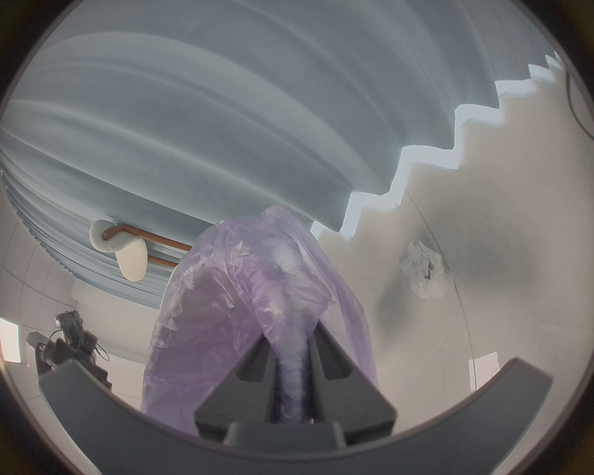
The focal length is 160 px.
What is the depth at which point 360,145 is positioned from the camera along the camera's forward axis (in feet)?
0.95

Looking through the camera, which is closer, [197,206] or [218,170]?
[218,170]

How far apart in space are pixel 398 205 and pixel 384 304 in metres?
0.26

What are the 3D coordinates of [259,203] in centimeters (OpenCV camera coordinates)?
(-11.6, -10.6, 48.3)

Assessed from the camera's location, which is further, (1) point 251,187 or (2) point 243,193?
(2) point 243,193

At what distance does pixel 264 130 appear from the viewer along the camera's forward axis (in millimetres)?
310

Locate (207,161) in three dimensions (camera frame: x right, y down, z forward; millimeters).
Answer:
(-180, -151, 279)

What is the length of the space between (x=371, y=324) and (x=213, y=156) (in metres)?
0.51

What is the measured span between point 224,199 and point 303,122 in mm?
301

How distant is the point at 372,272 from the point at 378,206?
191 millimetres

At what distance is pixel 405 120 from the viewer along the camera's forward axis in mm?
272

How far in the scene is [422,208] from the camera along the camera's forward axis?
321 mm

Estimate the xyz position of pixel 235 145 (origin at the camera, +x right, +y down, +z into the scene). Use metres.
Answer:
(-0.128, -0.190, 0.293)

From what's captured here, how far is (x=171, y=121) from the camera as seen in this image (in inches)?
8.57

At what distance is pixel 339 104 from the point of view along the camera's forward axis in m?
0.24

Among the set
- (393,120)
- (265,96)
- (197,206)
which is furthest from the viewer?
(197,206)

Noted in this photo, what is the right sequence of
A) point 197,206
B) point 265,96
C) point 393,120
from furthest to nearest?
point 197,206, point 393,120, point 265,96

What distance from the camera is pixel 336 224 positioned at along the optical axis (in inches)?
18.55

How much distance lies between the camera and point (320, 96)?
219 millimetres

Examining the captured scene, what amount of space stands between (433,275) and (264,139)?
0.42 m

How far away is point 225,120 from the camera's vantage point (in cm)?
26.3

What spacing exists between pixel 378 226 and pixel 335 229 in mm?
127

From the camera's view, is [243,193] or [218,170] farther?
[243,193]
